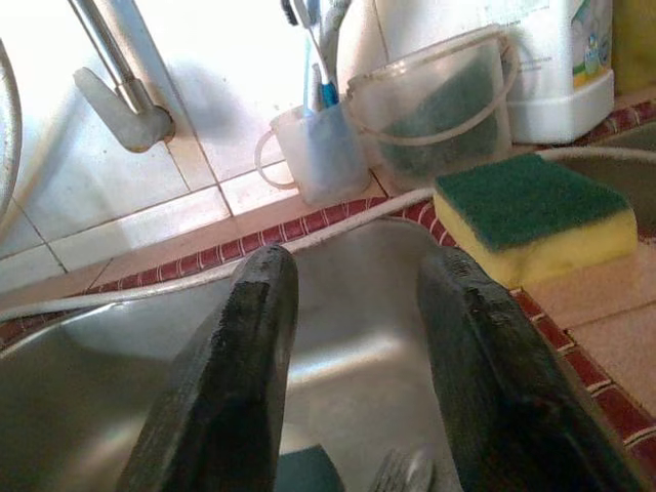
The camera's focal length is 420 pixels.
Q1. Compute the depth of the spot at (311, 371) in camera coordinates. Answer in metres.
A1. around 0.383 m

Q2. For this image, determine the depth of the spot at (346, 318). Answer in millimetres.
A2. around 368 mm

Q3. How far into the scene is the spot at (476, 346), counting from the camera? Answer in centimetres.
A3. around 6.6 cm

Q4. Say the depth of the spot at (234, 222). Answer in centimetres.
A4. around 40.0 cm

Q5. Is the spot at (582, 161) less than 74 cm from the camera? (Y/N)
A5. Y

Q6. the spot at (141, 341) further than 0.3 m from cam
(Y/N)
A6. Y

